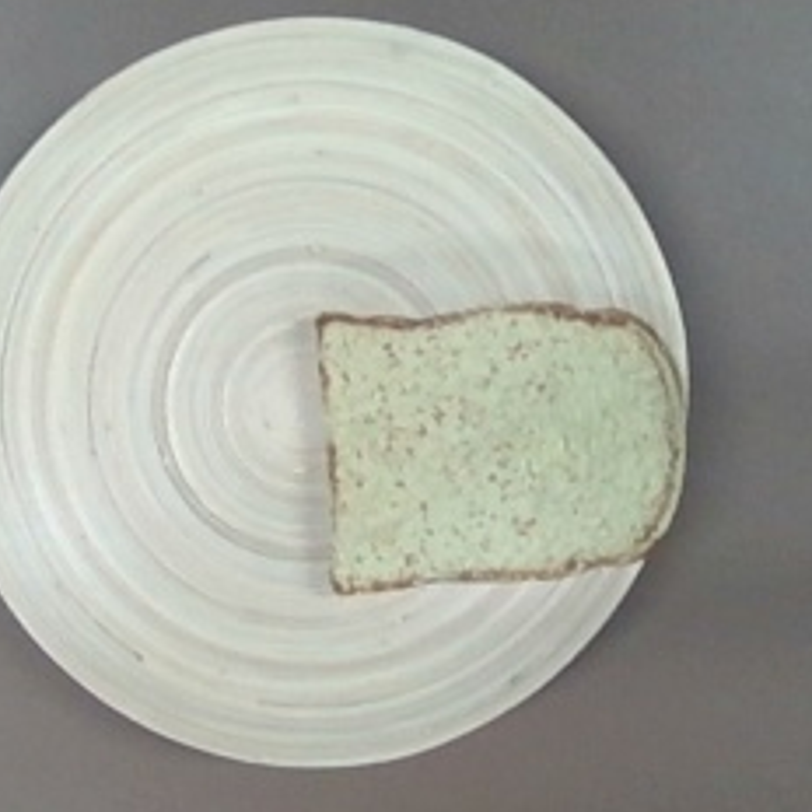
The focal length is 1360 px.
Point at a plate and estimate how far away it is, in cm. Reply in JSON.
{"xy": [278, 173], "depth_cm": 54.8}
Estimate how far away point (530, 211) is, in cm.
54.1
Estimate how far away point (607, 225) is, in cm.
53.8
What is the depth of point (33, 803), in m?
0.63
